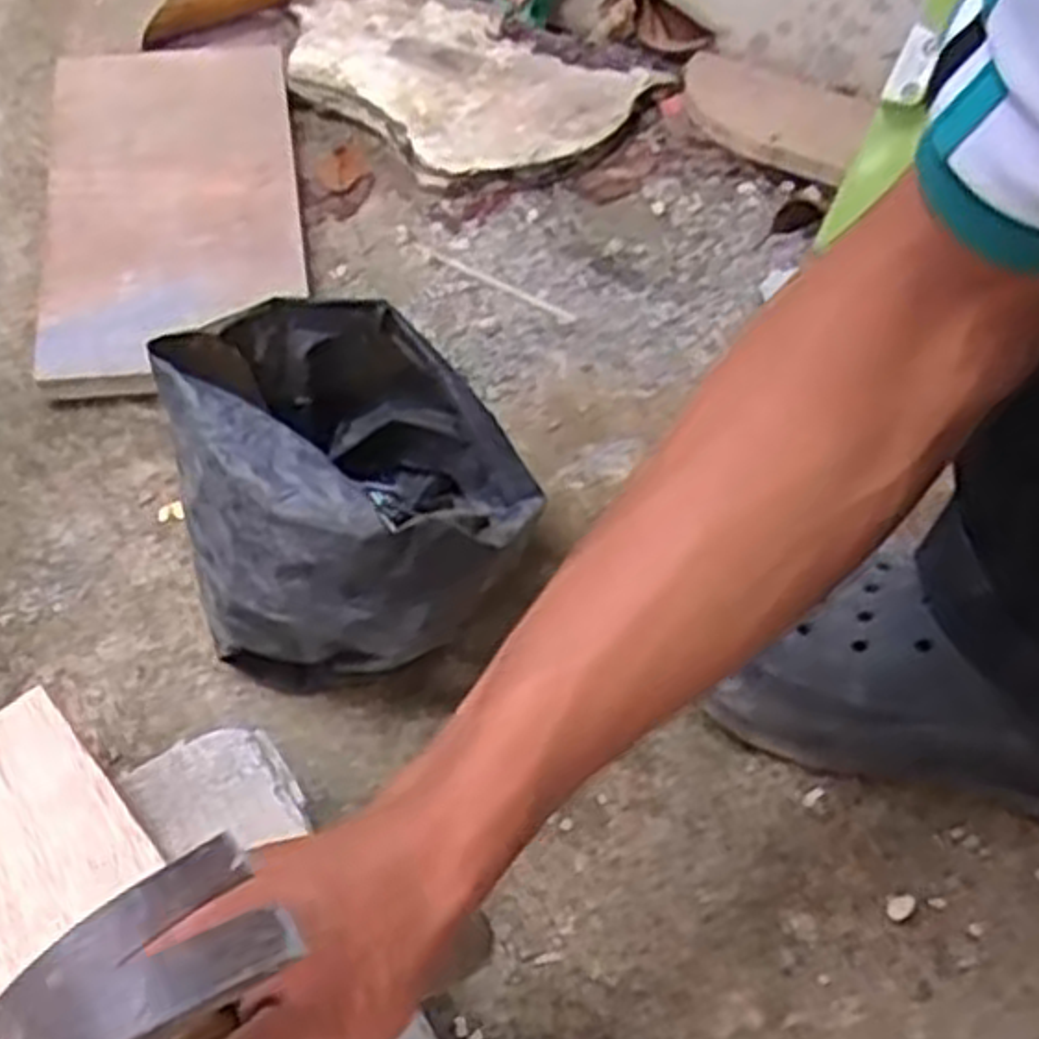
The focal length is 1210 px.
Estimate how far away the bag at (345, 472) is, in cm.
62.6
